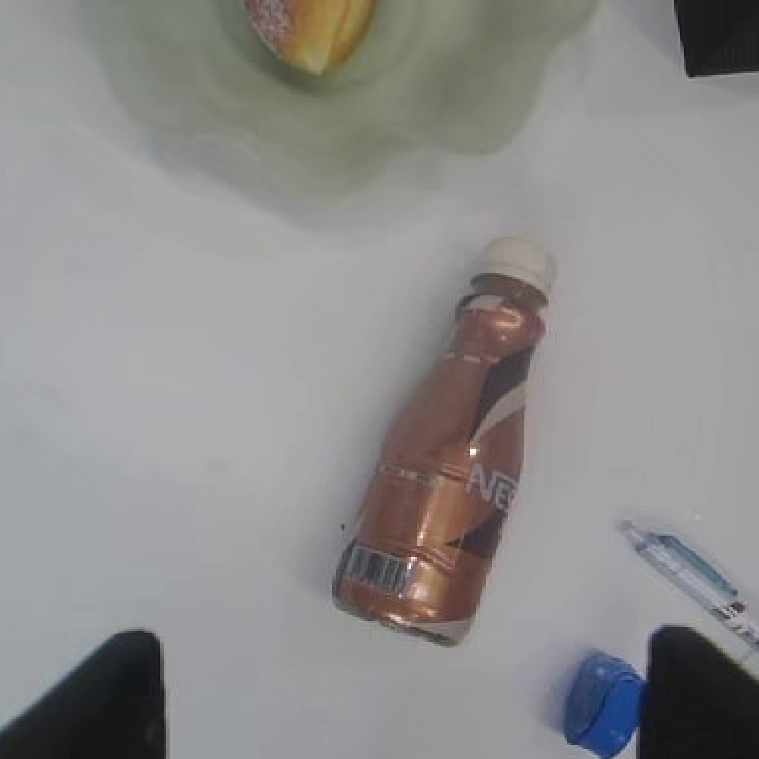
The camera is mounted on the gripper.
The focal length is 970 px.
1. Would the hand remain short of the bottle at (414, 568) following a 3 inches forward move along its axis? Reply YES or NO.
YES
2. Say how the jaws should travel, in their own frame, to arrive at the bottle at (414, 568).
right: 0.2 inches, down: 3.9 inches, forward: 8.6 inches
